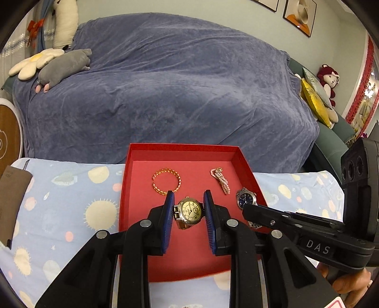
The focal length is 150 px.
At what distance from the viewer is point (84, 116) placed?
0.562 metres

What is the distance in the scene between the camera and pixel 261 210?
129 millimetres

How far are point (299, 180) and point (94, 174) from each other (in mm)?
558

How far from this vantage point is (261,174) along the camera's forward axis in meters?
0.349

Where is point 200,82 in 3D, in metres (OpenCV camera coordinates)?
(0.052, -0.417, 0.725)

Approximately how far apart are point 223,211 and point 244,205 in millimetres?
67

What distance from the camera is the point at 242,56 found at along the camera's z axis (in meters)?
0.893

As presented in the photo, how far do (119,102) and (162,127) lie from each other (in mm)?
239

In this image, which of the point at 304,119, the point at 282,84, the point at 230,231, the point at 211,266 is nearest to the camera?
the point at 230,231

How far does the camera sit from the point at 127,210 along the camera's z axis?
0.705ft

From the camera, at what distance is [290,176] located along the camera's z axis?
37.5cm

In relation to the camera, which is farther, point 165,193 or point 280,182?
point 280,182

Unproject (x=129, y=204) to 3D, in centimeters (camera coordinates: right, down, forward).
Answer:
(-10.8, 7.8, 23.4)

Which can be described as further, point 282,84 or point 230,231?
point 282,84

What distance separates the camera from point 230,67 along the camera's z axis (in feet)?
2.881

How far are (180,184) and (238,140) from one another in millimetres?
570

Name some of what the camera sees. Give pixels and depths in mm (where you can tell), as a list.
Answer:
- gold bracelet (166,181)
- gold watch (189,211): 110 mm
- red tray (182,150): 305 mm

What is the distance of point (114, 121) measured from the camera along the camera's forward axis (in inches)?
24.26
